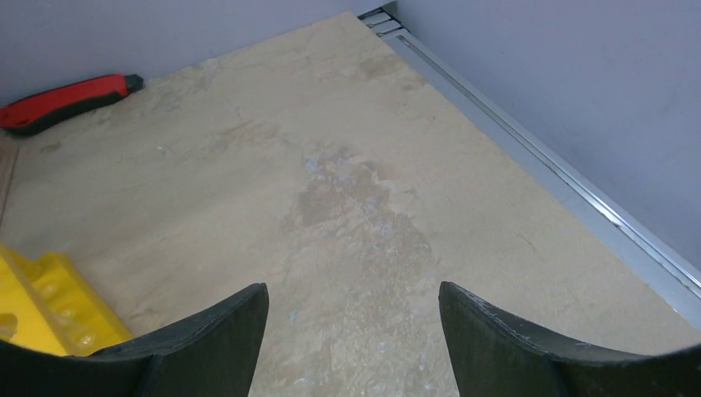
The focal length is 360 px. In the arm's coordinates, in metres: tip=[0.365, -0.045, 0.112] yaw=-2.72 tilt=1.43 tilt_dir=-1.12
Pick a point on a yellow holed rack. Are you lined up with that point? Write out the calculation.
Yellow holed rack: at (57, 334)
Going straight down, the gripper lands at: (376, 361)
Gap right in the picture ≈ -0.137 m
Gap up in the picture ≈ -0.007 m (as if seen from straight overhead; perspective puts the point's pixel above the landing spot)
Picture right, in the arm's axes = (cos(yaw), sin(yaw)) = (cos(-2.72), sin(-2.72)) = (-0.912, -0.409)
Picture up, in the arm's axes = (-sin(yaw), cos(yaw)) = (0.409, -0.912)
Move = gap right × picture right + gap up × picture up = -0.137 × (-0.912, -0.409) + (-0.007) × (0.409, -0.912) = (0.122, 0.062) m
Goal = tip + move = (0.365, -0.045) + (0.122, 0.062) = (0.487, 0.017) m
Distance to move = √(0.122² + 0.062²) = 0.137 m
Lined up (within 0.02 m)? 0.137 ≥ 0.02, so no
